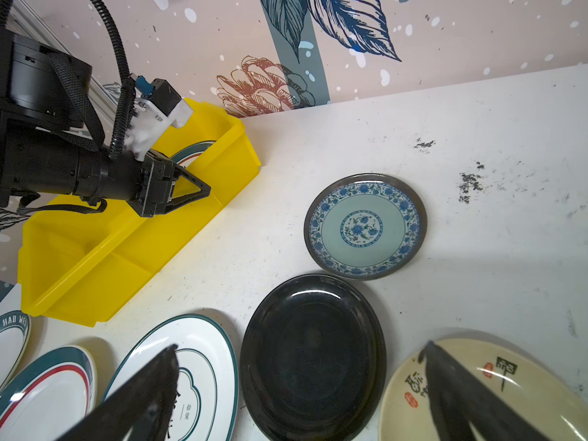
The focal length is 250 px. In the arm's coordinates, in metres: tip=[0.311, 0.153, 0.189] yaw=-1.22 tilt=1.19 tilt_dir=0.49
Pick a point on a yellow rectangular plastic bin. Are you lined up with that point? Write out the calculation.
Yellow rectangular plastic bin: pixel (89, 258)
Where the gripper would land if lowered straight down: (363, 404)
Offset right in the picture ≈ -0.314 m
Offset up in the picture ≈ 0.141 m
Picture right, in the arm's axes = (cos(yaw), sin(yaw)) = (cos(-1.22), sin(-1.22)) = (0.344, -0.939)
Picture up, in the arm's axes = (-sin(yaw), cos(yaw)) = (0.939, 0.344)
Move = offset right × picture right + offset up × picture up = -0.314 × (0.344, -0.939) + 0.141 × (0.939, 0.344) = (0.024, 0.343) m
New position = tip + move = (0.311, 0.153) + (0.024, 0.343) = (0.335, 0.496) m
Length of the move = √(0.024² + 0.343²) = 0.344 m
Lined up (within 0.02 m)? 0.344 ≥ 0.02, so no
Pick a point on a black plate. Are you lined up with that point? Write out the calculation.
Black plate: pixel (312, 352)
Where the gripper would land if lowered straight down: (363, 404)
Offset right in the picture ≈ -0.049 m
Offset up in the picture ≈ 0.044 m
Picture right, in the arm's axes = (cos(yaw), sin(yaw)) = (cos(-1.22), sin(-1.22)) = (0.344, -0.939)
Picture up, in the arm's axes = (-sin(yaw), cos(yaw)) = (0.939, 0.344)
Move = offset right × picture right + offset up × picture up = -0.049 × (0.344, -0.939) + 0.044 × (0.939, 0.344) = (0.024, 0.061) m
New position = tip + move = (0.311, 0.153) + (0.024, 0.061) = (0.335, 0.214) m
Length of the move = √(0.024² + 0.061²) = 0.066 m
Lined up (within 0.02 m)? 0.066 ≥ 0.02, so no
